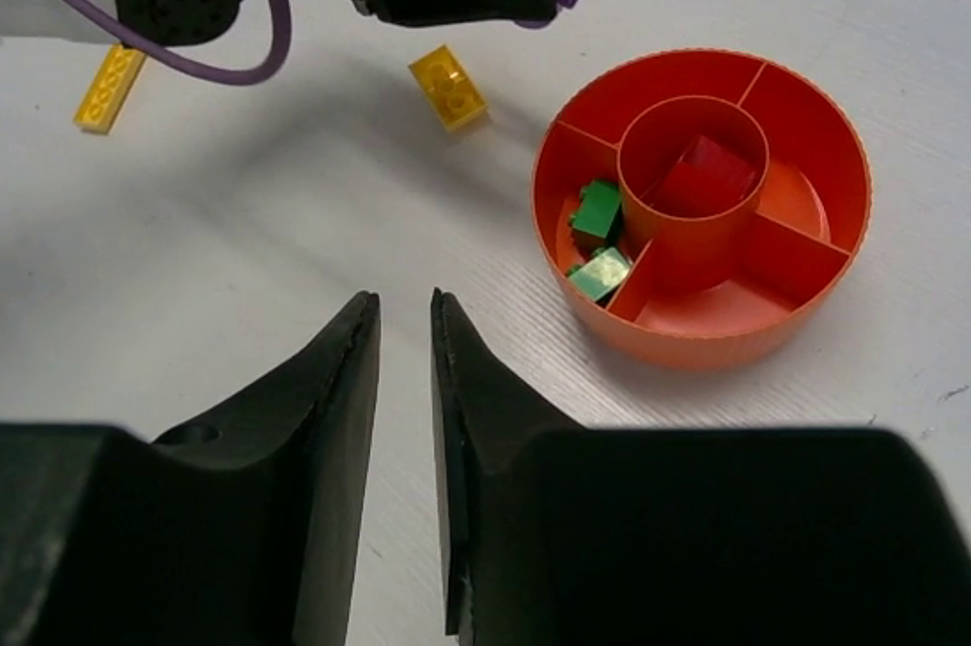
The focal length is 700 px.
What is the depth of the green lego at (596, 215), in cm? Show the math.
Real size ≈ 3.5 cm
Edges: (596, 181), (596, 246)
Size in pixels = 246 − 181 = 65 px
Distance = focal length × real size ÷ size in pixels = 700 × 3.5 ÷ 65 = 37.7 cm
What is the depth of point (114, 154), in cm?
57.2
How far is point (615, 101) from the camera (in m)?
0.37
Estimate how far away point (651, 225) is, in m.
0.31
